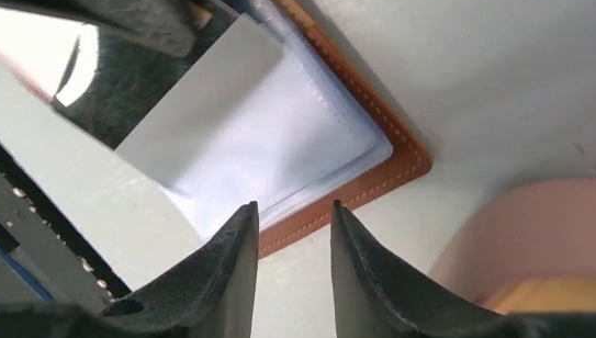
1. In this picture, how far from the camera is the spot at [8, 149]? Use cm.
~22.6 cm
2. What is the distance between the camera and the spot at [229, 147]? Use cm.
~16.1 cm
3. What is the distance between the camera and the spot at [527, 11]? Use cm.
~11.5 cm
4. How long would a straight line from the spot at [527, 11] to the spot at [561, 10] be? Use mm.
~7 mm
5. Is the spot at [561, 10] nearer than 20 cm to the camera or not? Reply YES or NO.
YES
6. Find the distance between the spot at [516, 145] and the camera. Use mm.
~136 mm
